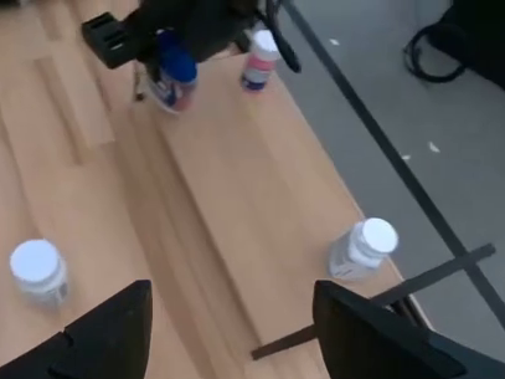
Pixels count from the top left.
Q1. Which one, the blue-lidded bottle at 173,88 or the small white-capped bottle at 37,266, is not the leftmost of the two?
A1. The blue-lidded bottle.

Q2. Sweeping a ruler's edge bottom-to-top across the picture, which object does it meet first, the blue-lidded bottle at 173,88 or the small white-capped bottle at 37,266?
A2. The small white-capped bottle.

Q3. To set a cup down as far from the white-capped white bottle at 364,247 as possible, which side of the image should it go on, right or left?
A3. Left.

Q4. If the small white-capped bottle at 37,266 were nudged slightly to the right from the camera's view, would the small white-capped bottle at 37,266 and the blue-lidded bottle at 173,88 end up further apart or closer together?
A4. Closer together.

